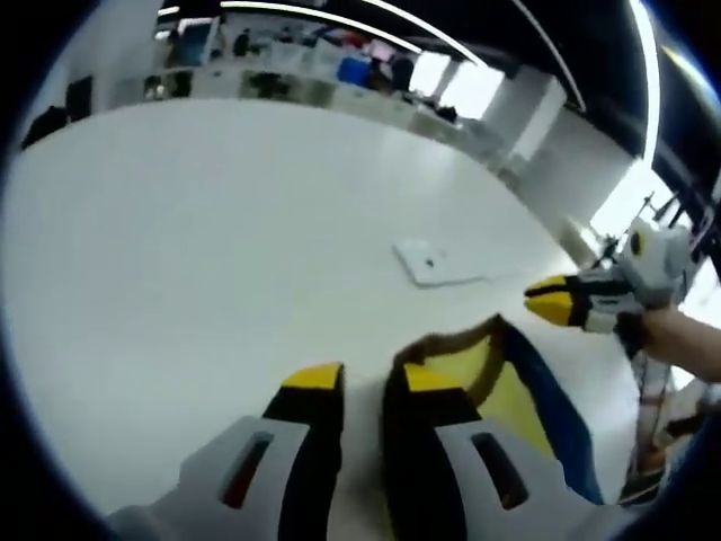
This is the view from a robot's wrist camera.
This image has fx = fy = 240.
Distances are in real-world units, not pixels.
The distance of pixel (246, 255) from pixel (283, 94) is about 4294 mm.
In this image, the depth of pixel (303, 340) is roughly 150 mm.
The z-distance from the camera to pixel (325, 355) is 149 mm.
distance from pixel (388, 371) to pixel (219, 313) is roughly 124 mm
